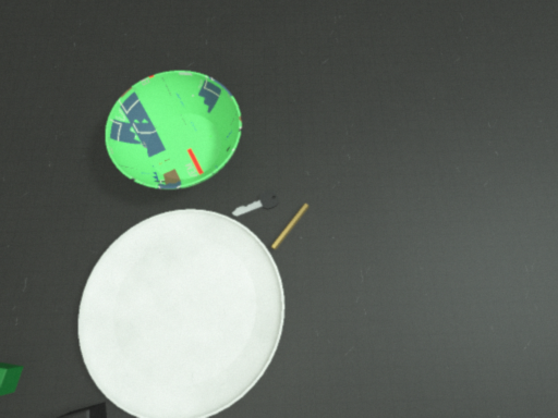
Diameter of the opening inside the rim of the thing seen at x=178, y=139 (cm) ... 13.4
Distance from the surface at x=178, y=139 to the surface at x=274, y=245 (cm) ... 16.5
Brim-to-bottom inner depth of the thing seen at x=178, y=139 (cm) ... 4.0
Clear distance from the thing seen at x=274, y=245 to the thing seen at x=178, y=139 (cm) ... 8.9
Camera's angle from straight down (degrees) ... 18
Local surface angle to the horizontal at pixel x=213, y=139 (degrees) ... 0
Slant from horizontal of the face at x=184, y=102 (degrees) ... 50
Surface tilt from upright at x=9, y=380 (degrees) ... 1
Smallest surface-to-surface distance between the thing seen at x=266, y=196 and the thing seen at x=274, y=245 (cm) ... 2.2
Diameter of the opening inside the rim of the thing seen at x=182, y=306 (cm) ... 18.9
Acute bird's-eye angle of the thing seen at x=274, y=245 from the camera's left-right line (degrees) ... 53
